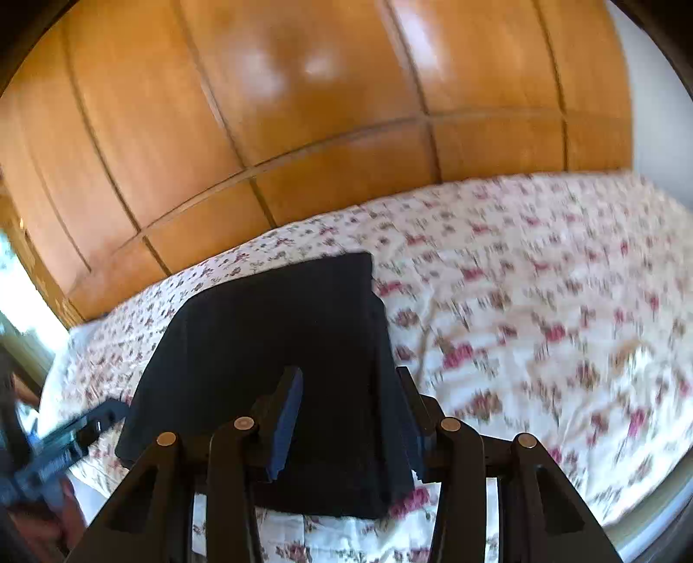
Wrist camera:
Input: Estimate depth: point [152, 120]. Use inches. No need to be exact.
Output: 15 inches
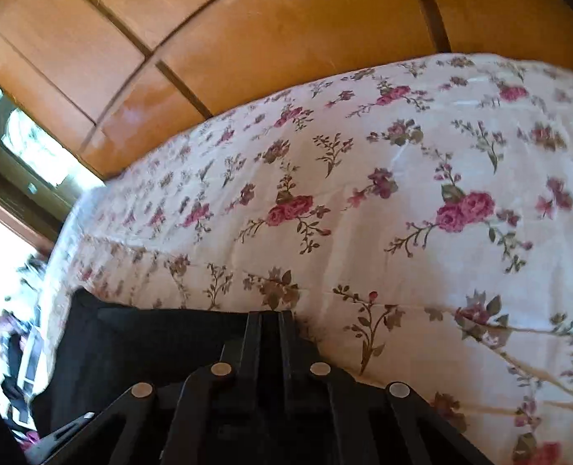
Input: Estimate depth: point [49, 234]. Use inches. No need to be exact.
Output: 86 inches
